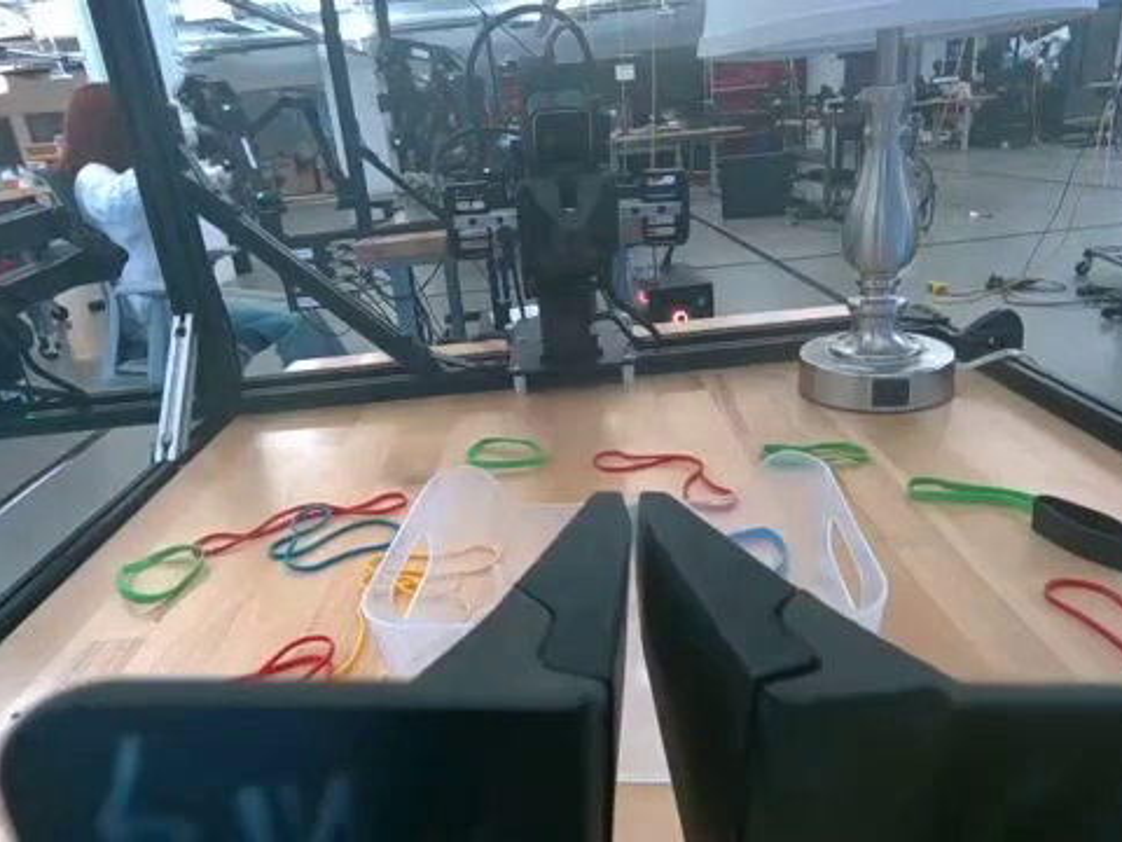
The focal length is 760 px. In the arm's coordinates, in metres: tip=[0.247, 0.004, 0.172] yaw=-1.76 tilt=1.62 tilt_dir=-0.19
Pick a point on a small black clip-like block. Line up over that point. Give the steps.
Small black clip-like block: pixel (1069, 525)
Spot straight below the gripper: below the picture
Gap right in the picture ≈ 0.254 m
Gap up in the picture ≈ 0.275 m
Picture right, in the arm's axes = (cos(yaw), sin(yaw)) = (cos(-1.76), sin(-1.76)) = (-0.188, -0.982)
Picture up, in the arm's axes = (-sin(yaw), cos(yaw)) = (0.982, -0.188)
Move = gap right × picture right + gap up × picture up = 0.254 × (-0.188, -0.982) + 0.275 × (0.982, -0.188) = (0.222, -0.301) m
Goal = tip + move = (0.247, 0.004) + (0.222, -0.301) = (0.469, -0.297) m
Length of the move = √(0.222² + (-0.301)²) = 0.374 m
Lined up already (within 0.02 m)? 0.374 ≥ 0.02, so no
